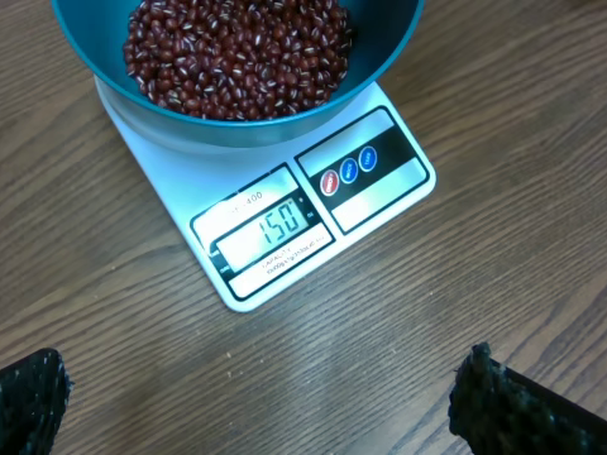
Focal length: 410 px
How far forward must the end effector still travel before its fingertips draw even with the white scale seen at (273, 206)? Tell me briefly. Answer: 15.3 cm or so.
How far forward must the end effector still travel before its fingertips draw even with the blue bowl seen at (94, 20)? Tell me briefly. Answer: 15.3 cm or so.
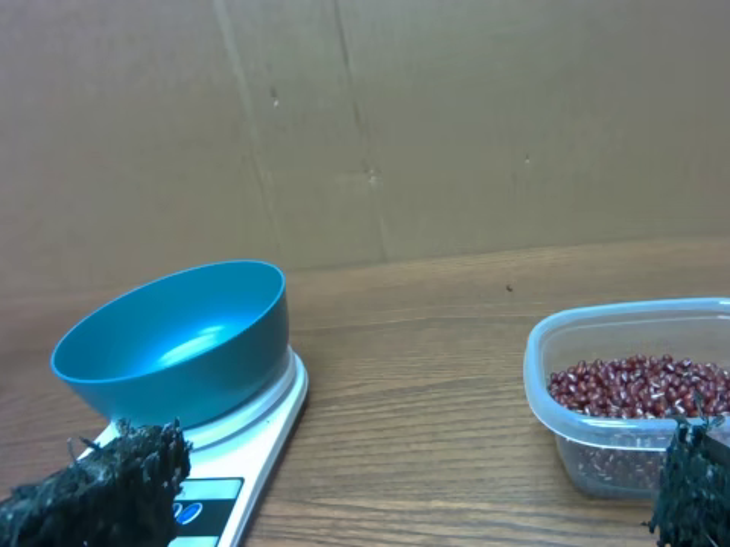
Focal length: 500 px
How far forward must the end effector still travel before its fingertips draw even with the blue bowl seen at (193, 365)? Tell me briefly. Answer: 18.3 cm or so.
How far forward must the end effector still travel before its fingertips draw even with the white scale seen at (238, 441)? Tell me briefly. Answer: 19.4 cm or so.
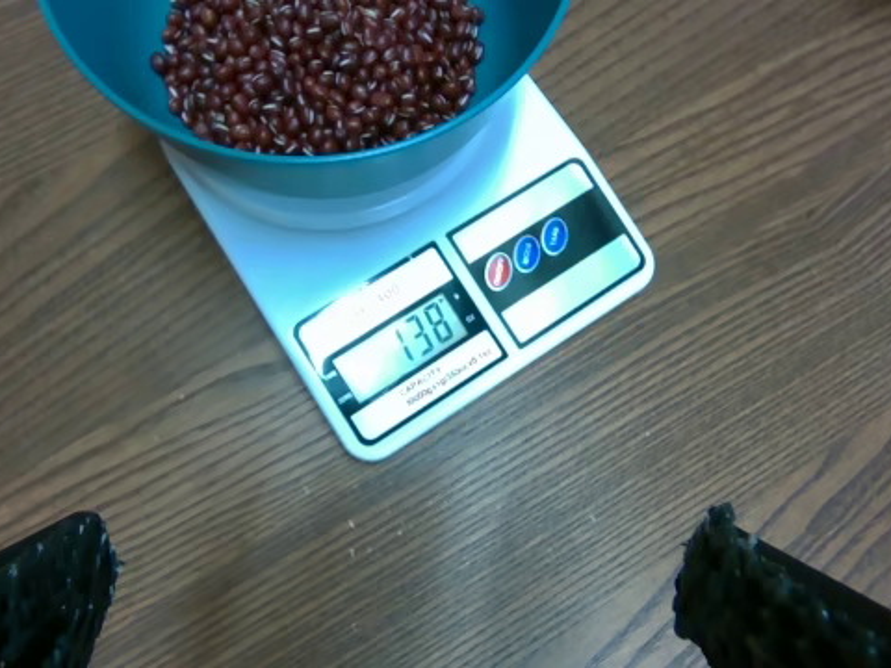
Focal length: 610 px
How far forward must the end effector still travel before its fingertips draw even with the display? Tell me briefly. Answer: 14.5 cm or so.
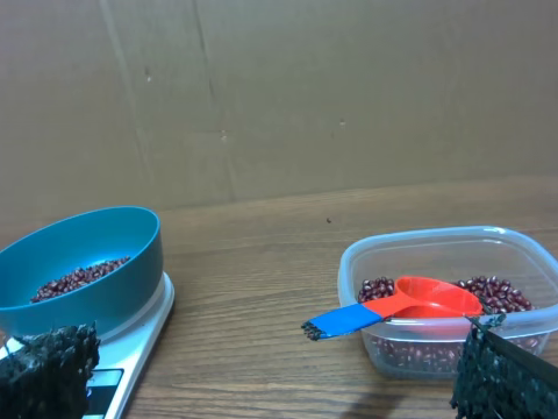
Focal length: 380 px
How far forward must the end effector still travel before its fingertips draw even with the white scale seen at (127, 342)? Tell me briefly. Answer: 18.6 cm or so.
